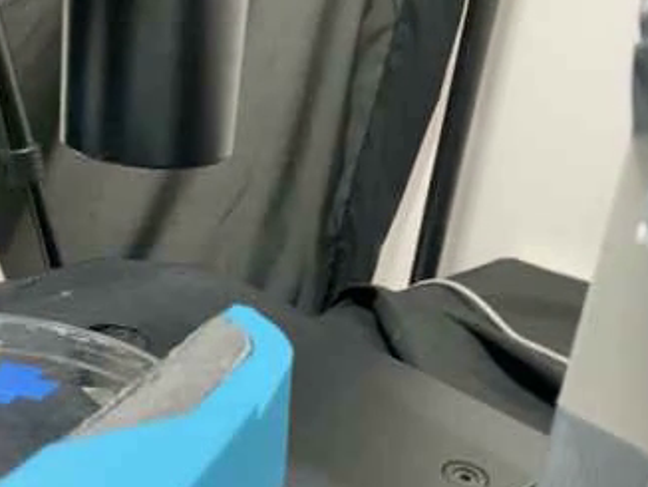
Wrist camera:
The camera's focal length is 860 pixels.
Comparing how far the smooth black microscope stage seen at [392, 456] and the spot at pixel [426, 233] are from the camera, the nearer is the smooth black microscope stage seen at [392, 456].
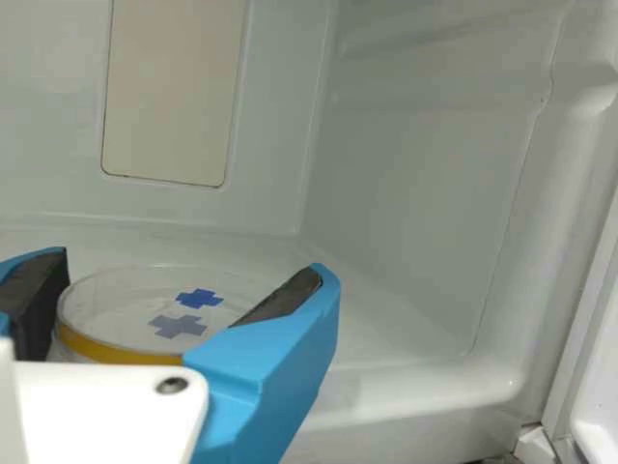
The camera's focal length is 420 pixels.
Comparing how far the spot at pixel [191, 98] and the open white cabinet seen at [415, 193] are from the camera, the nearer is the open white cabinet seen at [415, 193].
